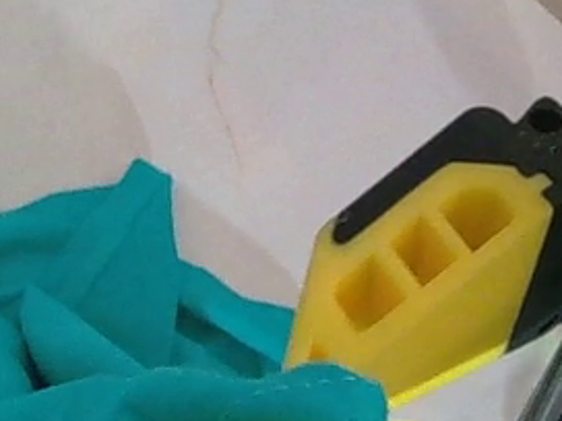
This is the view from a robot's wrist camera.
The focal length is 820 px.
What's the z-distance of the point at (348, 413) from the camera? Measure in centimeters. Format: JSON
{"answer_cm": 8.7}

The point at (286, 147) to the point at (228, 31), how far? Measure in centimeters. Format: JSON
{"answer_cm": 8.4}

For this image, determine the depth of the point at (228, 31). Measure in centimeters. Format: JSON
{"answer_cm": 50.6}

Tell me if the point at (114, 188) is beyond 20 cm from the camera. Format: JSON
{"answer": true}

